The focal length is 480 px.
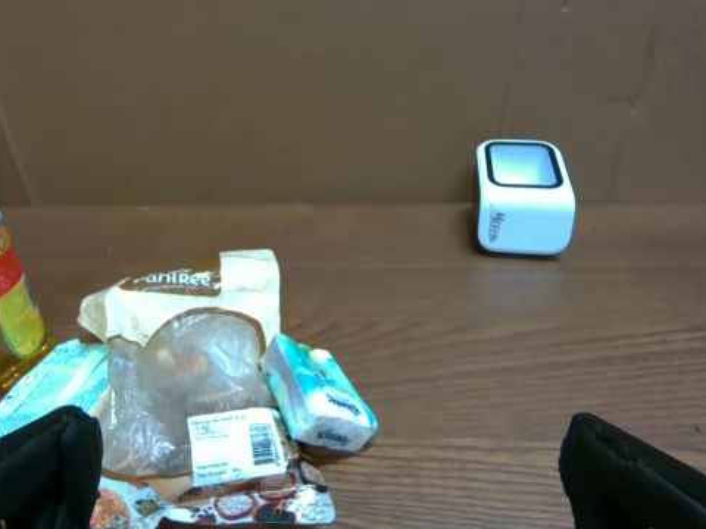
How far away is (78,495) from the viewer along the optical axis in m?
0.088

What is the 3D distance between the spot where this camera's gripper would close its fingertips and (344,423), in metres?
0.185

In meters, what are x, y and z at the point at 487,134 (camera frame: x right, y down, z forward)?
(0.162, -0.157, 0.587)

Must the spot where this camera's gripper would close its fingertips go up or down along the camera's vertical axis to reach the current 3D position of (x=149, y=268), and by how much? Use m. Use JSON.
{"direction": "up", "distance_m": 0.030}

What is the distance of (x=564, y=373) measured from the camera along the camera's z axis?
350mm

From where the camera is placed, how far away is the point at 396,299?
434 millimetres

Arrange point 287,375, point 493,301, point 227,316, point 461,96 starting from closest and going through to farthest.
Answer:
1. point 287,375
2. point 227,316
3. point 493,301
4. point 461,96

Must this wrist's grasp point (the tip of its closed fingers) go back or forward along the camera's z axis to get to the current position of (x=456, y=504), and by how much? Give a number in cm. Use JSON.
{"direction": "forward", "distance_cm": 16.7}

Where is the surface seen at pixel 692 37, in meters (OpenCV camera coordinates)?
(0.361, -0.243, 0.527)

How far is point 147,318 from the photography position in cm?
30.8

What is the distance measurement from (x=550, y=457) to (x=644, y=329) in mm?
169

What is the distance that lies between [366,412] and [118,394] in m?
0.142

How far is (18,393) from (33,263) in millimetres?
257

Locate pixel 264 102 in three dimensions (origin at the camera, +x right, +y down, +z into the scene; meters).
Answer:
(-0.110, -0.199, 0.581)

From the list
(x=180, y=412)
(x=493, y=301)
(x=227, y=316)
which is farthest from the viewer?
(x=493, y=301)

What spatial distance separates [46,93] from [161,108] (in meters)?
0.152

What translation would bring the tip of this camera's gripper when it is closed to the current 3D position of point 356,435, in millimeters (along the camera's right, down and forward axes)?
(8, 66, 184)

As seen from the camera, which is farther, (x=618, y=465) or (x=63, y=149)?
(x=63, y=149)

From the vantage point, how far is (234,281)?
349 millimetres

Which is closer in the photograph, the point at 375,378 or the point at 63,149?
the point at 375,378

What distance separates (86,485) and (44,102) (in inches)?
26.06

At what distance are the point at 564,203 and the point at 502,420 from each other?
9.71 inches

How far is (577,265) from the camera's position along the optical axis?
1.592 ft

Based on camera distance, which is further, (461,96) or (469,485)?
(461,96)

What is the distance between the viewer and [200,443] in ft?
0.810

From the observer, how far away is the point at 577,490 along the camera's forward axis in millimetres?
93

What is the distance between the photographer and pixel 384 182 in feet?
2.046
